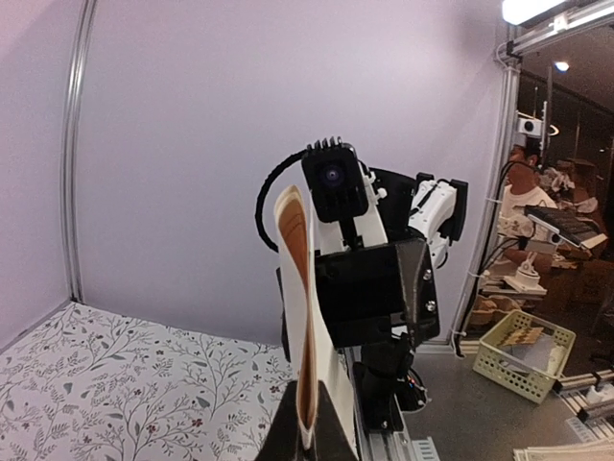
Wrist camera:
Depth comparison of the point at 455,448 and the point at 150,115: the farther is the point at 150,115.
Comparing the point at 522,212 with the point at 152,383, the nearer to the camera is the point at 152,383.
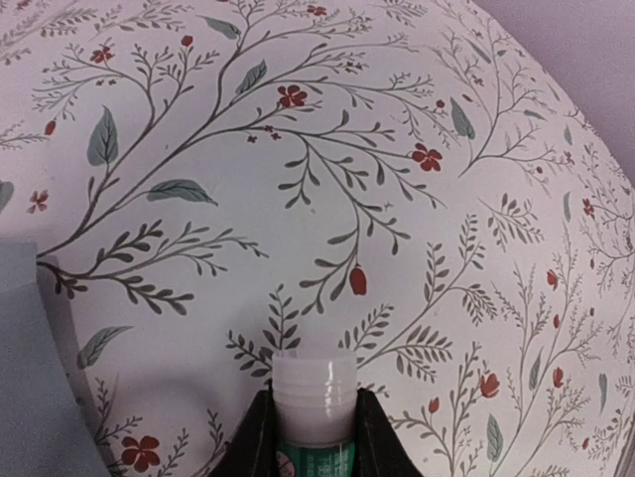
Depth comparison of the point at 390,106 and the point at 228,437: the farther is the point at 390,106.
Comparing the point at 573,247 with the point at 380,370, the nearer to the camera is the point at 380,370.
